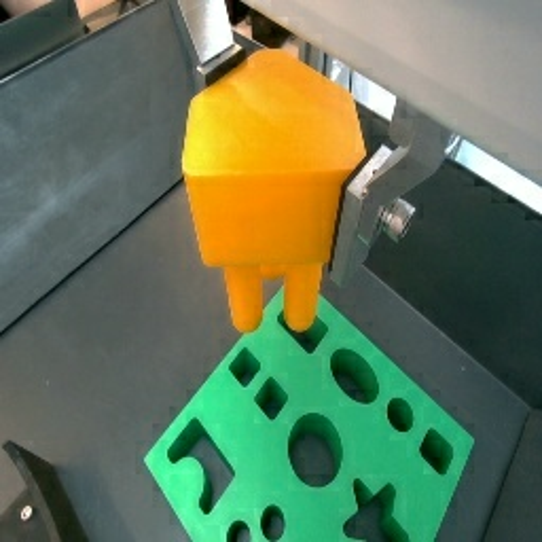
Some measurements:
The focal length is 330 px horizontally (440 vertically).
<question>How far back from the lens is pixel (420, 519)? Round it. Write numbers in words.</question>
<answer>Twenty-nine centimetres</answer>
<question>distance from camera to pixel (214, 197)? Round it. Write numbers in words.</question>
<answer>Twelve centimetres</answer>
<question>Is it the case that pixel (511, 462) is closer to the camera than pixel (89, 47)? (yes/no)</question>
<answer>Yes</answer>
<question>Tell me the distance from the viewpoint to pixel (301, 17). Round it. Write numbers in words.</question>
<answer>Nine centimetres</answer>
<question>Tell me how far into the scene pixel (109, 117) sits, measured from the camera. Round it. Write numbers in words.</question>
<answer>Forty-eight centimetres</answer>
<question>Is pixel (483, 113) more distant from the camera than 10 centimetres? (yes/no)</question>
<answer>No</answer>
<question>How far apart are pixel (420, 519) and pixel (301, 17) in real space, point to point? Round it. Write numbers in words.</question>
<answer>Thirty-three centimetres</answer>
